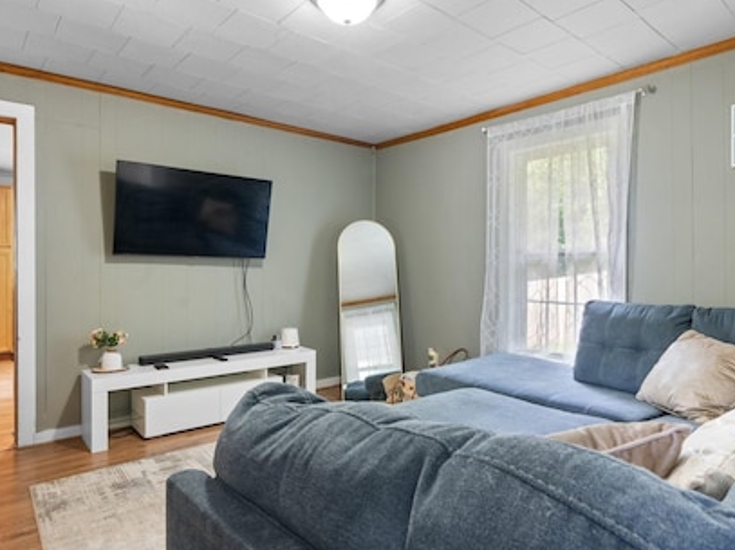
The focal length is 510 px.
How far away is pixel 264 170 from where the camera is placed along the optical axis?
14.9ft

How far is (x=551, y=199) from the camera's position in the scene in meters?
3.68

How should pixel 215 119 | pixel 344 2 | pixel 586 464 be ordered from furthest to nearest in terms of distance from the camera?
1. pixel 215 119
2. pixel 344 2
3. pixel 586 464

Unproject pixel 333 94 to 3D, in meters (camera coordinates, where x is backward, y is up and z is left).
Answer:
(-3.78, 1.35, 0.25)

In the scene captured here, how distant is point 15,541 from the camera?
7.44ft

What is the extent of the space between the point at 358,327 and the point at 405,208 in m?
1.24

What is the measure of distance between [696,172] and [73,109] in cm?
413

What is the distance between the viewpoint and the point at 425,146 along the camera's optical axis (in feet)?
15.6

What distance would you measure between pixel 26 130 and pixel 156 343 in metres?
1.70

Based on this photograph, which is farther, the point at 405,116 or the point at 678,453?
the point at 405,116

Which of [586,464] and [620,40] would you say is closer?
[586,464]

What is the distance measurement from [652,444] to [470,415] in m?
1.38

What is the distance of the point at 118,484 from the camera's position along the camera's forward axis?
9.27 ft

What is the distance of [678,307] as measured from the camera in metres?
2.82

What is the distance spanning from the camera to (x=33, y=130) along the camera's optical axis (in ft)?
11.3

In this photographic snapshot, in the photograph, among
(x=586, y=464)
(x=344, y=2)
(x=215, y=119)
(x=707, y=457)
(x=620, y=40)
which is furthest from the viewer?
(x=215, y=119)

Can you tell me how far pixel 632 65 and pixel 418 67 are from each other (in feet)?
4.54

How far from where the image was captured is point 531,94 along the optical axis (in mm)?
3740

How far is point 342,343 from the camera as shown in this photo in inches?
187

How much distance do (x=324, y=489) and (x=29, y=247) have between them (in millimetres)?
3472

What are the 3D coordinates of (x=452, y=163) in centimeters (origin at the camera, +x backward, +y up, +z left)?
(-449, 100, -77)

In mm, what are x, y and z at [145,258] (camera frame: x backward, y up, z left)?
(-3946, 124, 1688)

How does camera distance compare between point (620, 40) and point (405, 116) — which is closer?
point (620, 40)
